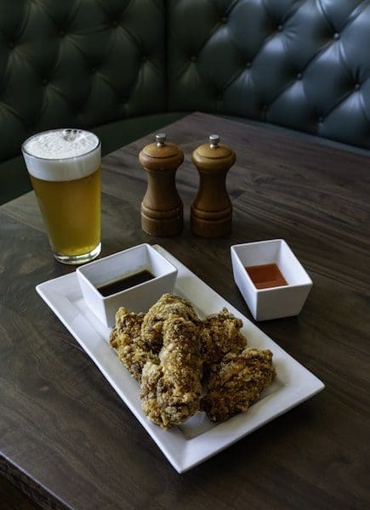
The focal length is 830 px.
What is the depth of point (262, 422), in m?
0.72
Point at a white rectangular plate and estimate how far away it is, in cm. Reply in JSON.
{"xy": [199, 426], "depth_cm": 73.2}
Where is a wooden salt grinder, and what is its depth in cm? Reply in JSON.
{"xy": [162, 189], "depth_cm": 93.9}
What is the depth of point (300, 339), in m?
0.82
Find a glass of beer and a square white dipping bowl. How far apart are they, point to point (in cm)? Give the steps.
Glass of beer: at (68, 190), depth ≈ 89.6 cm
Square white dipping bowl: at (122, 271), depth ≈ 87.4 cm
Difference in the image plane ≈ 10.6 cm
Depth difference = 89.6 − 87.4 = 2.2 cm
Straight-line distance = √(difference in the image plane² + depth difference²) = √(10.6² + 2.2²) = 10.8 cm
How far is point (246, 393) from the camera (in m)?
0.74
